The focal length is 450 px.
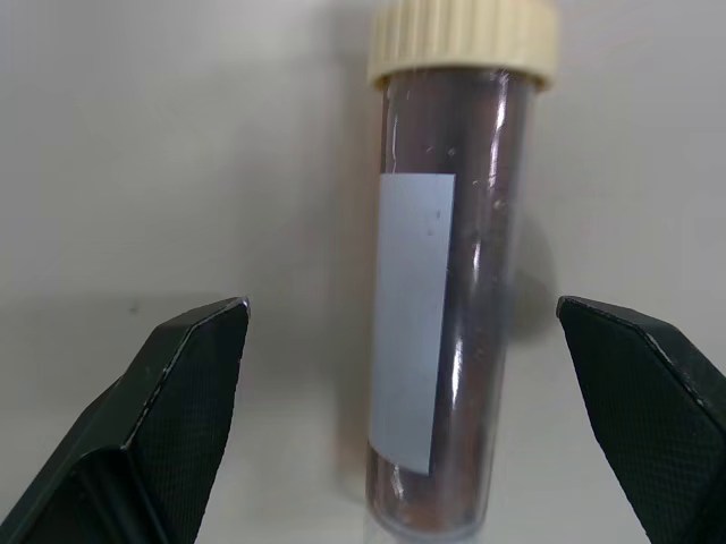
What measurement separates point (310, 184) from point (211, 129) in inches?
0.98

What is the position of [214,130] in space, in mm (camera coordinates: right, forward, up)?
(-34, 100, 32)

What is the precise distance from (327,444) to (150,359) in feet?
0.20

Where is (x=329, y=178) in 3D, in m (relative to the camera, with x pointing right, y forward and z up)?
(-0.008, 0.101, 0.021)

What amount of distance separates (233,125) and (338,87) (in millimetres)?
25

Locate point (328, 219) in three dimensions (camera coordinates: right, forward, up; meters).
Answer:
(-0.008, 0.103, 0.012)

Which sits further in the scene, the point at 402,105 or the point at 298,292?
the point at 298,292

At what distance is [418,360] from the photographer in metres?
0.09

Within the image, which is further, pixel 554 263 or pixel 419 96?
pixel 554 263

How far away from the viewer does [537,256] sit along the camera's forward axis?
10.4 cm

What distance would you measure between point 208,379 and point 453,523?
6.0 cm

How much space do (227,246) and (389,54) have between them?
5.5cm

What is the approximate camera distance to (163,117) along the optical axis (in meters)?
0.10

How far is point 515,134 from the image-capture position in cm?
7.9

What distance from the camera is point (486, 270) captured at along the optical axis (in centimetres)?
8.3

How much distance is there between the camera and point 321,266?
10.6 centimetres

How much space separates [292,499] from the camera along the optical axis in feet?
0.38

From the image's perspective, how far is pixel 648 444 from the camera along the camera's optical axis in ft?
0.23

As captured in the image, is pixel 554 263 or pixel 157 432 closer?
pixel 157 432

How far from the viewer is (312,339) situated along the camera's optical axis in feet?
0.36

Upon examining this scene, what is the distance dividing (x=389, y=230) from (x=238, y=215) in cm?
3.9
